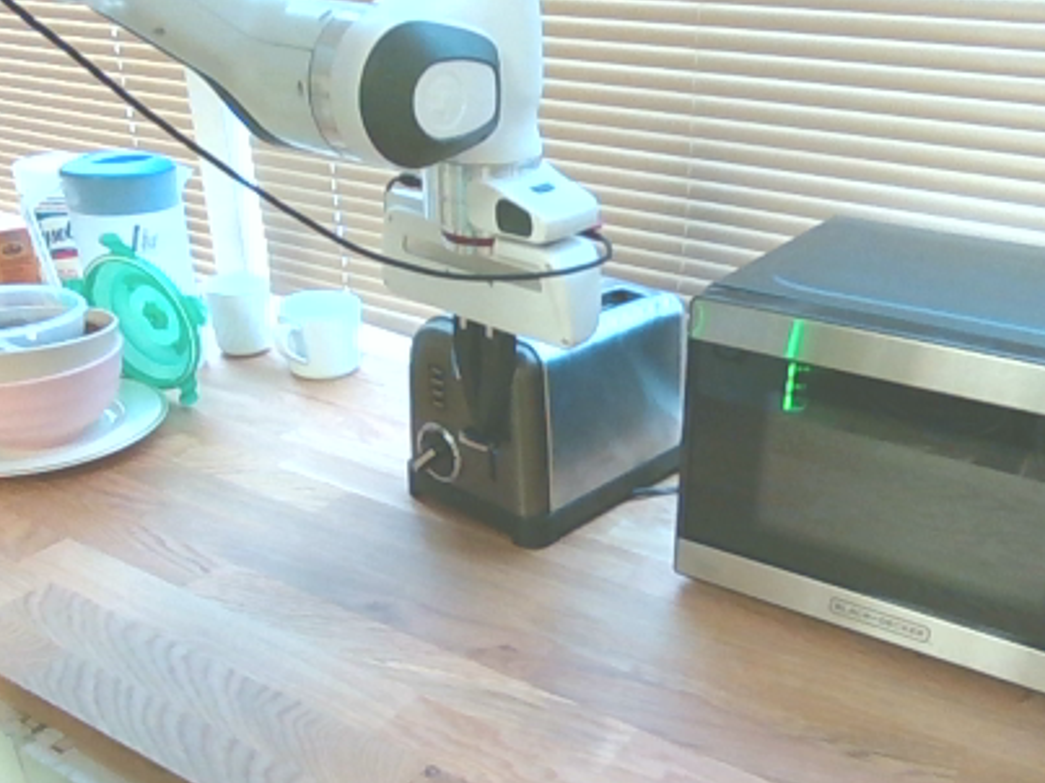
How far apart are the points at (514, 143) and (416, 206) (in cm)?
11.4
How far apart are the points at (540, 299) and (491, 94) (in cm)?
14.3
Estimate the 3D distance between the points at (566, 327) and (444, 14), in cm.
21.2
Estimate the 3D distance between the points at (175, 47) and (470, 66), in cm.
17.5
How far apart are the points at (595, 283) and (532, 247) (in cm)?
5.2
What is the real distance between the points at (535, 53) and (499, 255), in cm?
13.6
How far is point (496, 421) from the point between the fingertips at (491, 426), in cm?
1.5
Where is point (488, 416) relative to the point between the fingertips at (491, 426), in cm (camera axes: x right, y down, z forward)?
0.0, -0.7, -1.9
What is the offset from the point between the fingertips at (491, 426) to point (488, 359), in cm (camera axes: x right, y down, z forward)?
0.2, -4.8, -4.6
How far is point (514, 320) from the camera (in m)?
0.76
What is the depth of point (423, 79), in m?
0.60
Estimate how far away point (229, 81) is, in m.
0.65
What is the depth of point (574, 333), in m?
0.73
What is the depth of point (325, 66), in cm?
61.0
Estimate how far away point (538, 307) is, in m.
0.74
